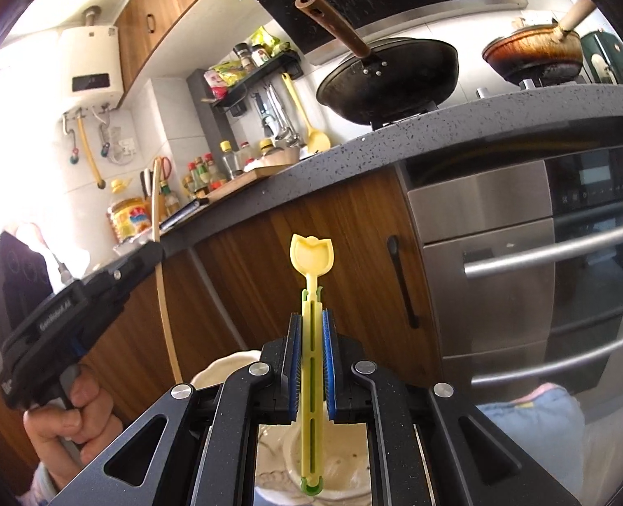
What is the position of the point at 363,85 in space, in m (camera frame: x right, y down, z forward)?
(0.098, -0.320, 0.402)

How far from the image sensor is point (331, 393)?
0.072 metres

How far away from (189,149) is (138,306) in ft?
2.556

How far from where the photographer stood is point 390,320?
0.394 m

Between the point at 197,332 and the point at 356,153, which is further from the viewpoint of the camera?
the point at 197,332

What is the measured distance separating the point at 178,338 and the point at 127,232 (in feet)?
1.752

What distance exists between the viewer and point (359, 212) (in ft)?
1.144

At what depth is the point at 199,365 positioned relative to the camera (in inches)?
19.80

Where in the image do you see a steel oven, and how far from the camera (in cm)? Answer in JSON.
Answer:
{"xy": [518, 252], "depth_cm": 23.3}

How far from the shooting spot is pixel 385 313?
39.3 centimetres

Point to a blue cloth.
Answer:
(530, 421)

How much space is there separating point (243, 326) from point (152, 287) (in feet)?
0.784

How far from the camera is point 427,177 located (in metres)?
0.308

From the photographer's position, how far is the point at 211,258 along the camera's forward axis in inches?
21.25

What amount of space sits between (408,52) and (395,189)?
28.8 cm

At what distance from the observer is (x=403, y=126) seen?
9.85 inches

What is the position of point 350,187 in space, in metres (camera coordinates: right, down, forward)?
(0.054, -0.091, 0.340)

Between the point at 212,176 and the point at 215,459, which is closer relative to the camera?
the point at 215,459

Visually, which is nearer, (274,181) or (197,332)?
(274,181)

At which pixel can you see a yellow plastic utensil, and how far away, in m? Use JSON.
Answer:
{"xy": [313, 252], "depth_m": 0.138}
